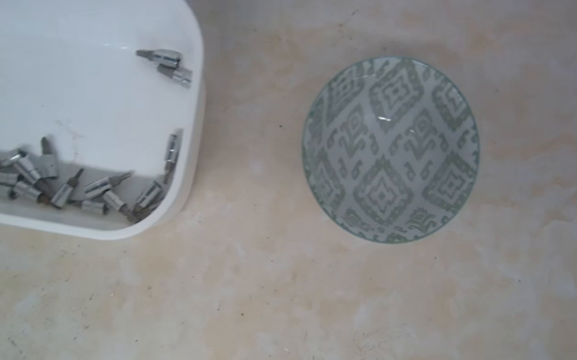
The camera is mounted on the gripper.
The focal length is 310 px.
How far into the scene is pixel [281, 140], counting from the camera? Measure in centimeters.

27.0 centimeters.

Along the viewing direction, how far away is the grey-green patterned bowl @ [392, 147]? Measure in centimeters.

26.2 centimeters.

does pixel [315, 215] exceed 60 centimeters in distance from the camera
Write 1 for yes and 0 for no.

0

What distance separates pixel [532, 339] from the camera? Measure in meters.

0.251 meters.

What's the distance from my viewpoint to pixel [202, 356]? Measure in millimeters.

237 millimeters.

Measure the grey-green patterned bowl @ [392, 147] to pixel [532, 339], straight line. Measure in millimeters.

188 millimeters.

